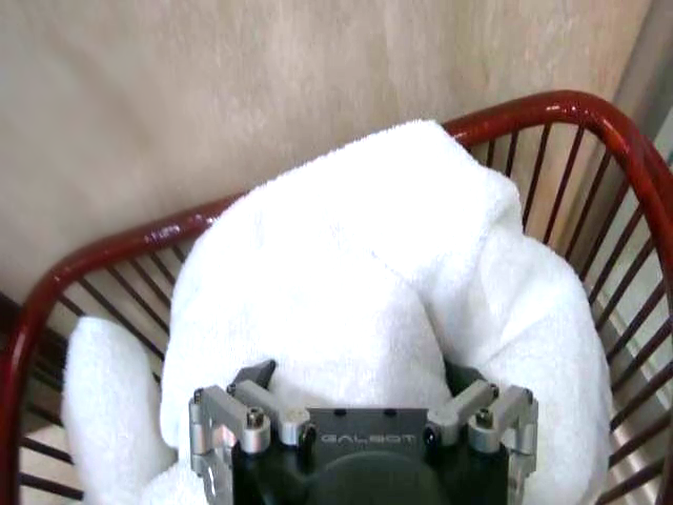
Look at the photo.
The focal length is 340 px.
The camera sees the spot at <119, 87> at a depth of 208 mm.
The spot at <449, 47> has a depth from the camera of 231 mm.
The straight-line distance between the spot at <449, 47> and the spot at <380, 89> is 50 mm.
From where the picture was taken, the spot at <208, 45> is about 205 mm away.
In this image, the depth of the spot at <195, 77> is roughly 214 mm.
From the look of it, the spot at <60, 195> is 239 mm from the camera.
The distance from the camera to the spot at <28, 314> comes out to 221 mm.
